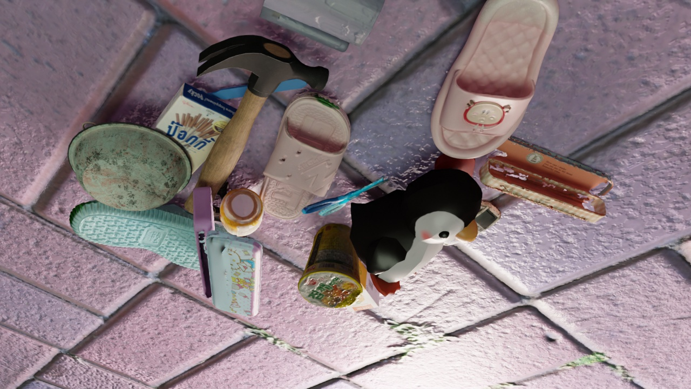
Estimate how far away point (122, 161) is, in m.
0.647
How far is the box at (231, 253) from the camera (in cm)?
71.0
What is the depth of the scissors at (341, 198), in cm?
70.3
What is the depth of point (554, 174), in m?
0.625
